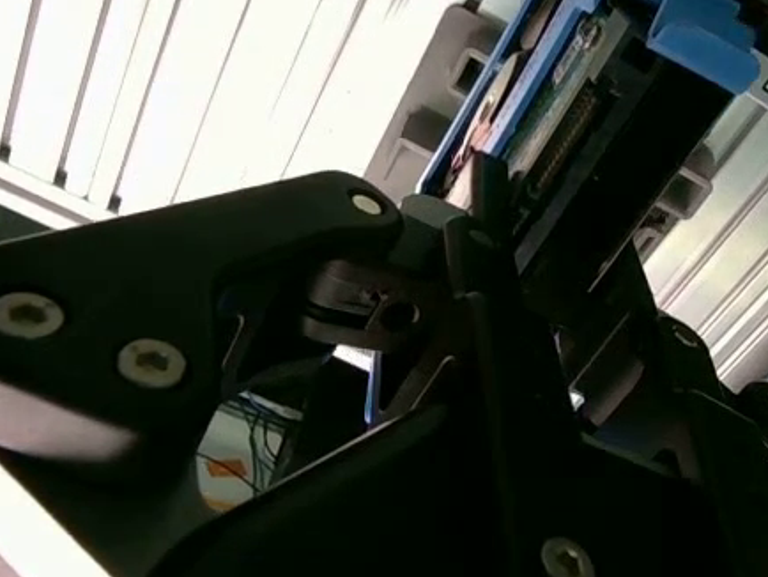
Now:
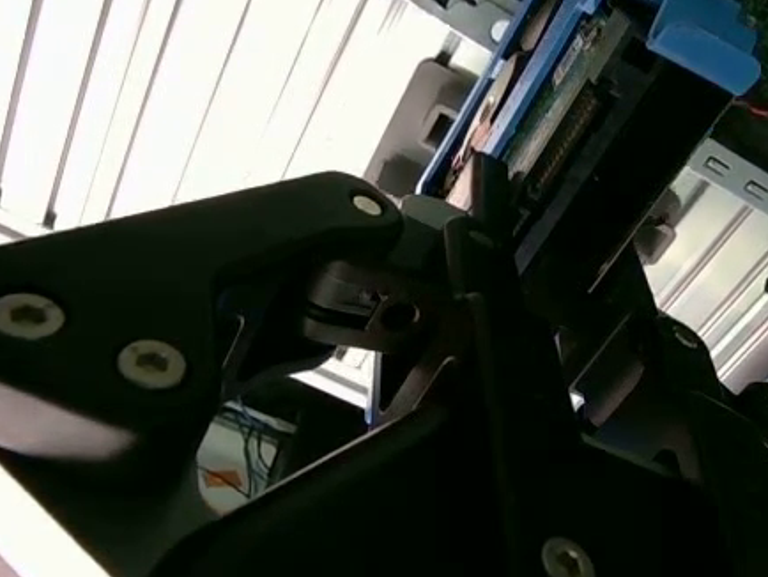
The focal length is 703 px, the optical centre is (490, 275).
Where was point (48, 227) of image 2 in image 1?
[59, 187]
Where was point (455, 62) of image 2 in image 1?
[484, 8]
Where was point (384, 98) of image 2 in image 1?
[410, 46]
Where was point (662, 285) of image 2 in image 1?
[696, 243]
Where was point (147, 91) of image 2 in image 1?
[164, 39]
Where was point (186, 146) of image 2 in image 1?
[203, 98]
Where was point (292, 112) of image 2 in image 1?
[314, 62]
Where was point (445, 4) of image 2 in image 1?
out of view
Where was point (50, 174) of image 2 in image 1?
[62, 129]
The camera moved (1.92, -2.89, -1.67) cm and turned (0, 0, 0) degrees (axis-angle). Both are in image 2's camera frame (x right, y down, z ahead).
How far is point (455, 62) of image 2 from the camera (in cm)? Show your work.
Match in image 1: (484, 8)
Lens distortion: small
With the camera's turn undone = (484, 8) rotated by (0, 0, 0) degrees = (484, 8)
Parallax in y = 8 - 62 = -54 px
Pixels from centre = 8 - 275 = -267 px
Depth = (focal length * move down - pixels from centre * move ahead) / parallax = (703 * (-2.89) - (-267) * (-1.67)) / (-54) = (-2031.67 - 445.89) / (-54) = -2477.56 / (-54) = 45.9 cm
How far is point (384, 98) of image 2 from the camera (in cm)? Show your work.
Match in image 1: (410, 46)
Lens distortion: small
With the camera's turn undone = (410, 46) rotated by (0, 0, 0) degrees = (410, 46)
Parallax in y = 46 - 98 = -52 px
Pixels from centre = 46 - 275 = -229 px
Depth = (focal length * move down - pixels from centre * move ahead) / parallax = (703 * (-2.89) - (-229) * (-1.67)) / (-52) = (-2031.67 - 382.43) / (-52) = -2414.1 / (-52) = 46.4 cm
